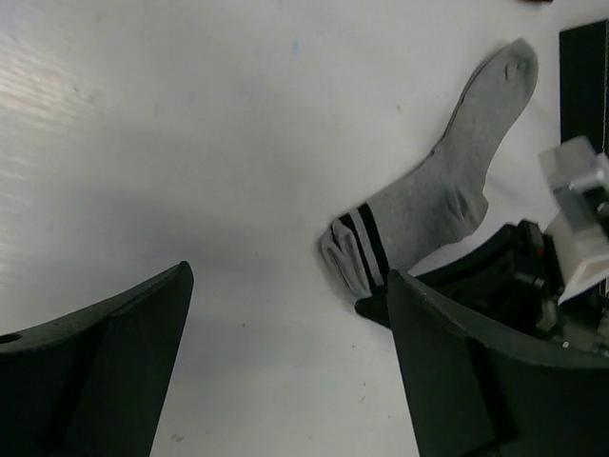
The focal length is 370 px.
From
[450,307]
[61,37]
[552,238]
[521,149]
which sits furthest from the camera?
[521,149]

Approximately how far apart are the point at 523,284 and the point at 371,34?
0.663ft

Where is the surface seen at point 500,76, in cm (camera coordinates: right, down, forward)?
(19.2, -15.0, 35.8)

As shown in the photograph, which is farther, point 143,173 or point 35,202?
point 143,173

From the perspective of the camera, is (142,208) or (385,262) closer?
(142,208)

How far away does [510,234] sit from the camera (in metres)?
0.227

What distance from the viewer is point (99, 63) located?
0.188 metres

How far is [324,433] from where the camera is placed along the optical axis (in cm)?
31.6

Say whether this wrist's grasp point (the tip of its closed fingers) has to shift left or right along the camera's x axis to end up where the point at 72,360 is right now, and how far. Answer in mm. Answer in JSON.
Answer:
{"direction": "left", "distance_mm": 40}

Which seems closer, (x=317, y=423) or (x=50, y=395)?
(x=50, y=395)

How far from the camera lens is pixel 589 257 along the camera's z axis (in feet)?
0.614

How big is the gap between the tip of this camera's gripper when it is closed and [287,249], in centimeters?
11.8

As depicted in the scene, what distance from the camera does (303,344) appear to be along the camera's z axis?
28.8 cm

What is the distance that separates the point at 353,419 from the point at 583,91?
1.411 feet

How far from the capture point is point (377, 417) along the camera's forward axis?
35.0cm

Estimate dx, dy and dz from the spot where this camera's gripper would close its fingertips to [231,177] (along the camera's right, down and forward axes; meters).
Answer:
(-0.039, -0.051, 0.087)

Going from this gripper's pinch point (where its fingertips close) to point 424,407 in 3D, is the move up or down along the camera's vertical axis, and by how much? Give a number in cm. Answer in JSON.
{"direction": "down", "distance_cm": 3.1}

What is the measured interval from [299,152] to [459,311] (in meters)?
0.184

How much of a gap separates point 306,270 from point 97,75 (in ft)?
0.584

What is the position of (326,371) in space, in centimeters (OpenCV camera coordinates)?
(2.0, 11.6, 30.6)

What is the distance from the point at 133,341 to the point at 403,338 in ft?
0.272

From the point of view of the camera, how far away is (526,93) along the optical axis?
384mm

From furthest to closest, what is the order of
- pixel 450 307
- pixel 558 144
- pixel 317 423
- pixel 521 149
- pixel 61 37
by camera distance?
1. pixel 558 144
2. pixel 521 149
3. pixel 317 423
4. pixel 61 37
5. pixel 450 307

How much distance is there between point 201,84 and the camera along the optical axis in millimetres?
217

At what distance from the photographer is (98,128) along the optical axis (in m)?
0.192

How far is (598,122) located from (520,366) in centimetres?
48.5

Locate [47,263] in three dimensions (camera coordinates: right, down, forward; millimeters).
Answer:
(-132, 17, 190)
